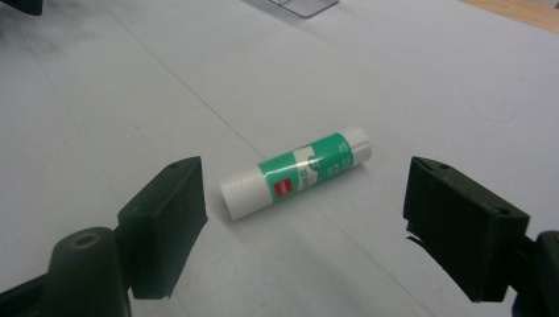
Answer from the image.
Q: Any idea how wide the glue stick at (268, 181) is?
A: 24 millimetres
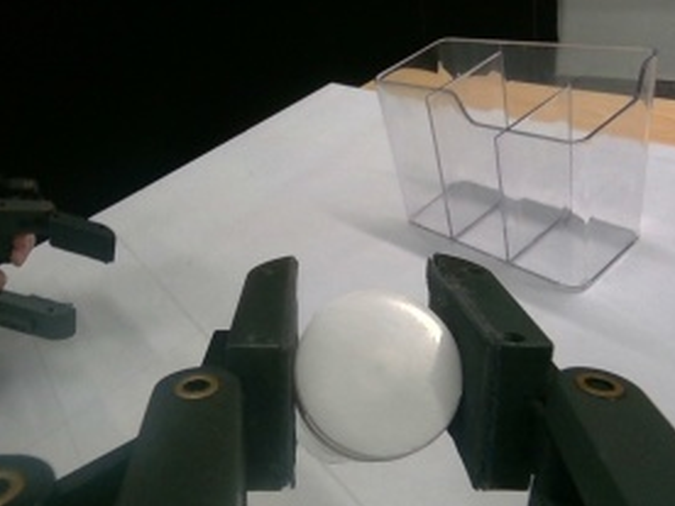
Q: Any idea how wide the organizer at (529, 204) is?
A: 128 millimetres
